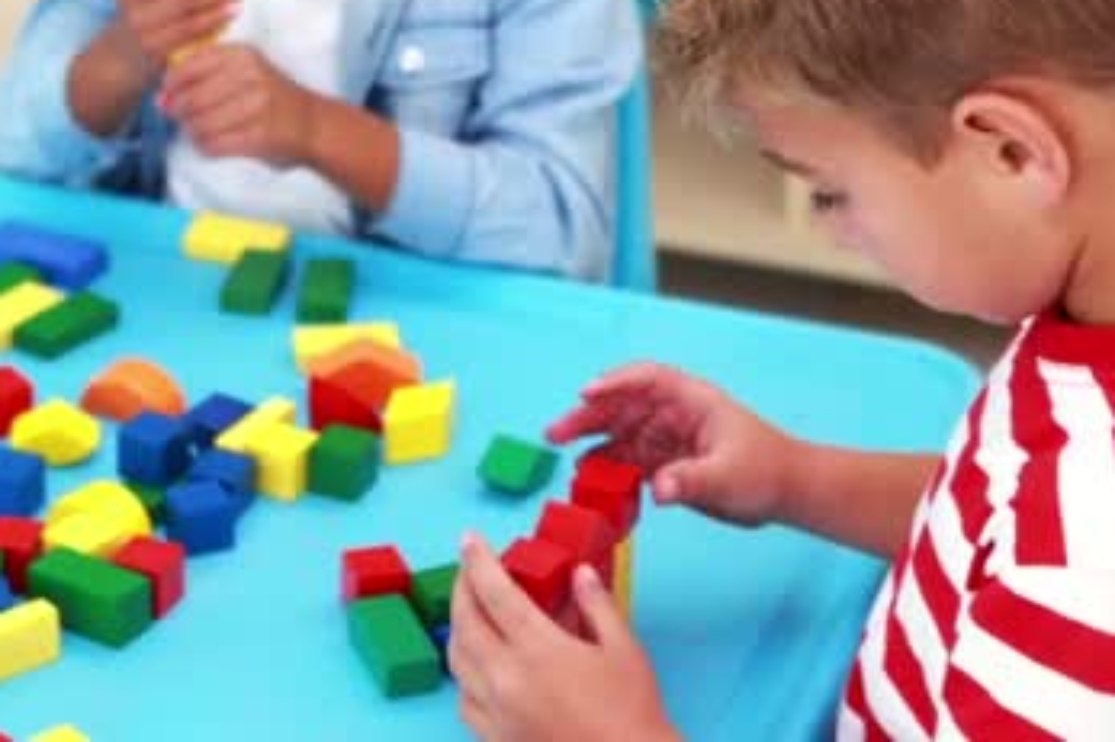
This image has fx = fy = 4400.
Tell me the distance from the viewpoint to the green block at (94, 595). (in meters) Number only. 1.77
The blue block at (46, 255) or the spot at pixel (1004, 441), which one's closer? spot at pixel (1004, 441)
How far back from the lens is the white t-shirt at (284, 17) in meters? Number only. 2.28
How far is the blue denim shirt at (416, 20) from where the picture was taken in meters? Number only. 2.23
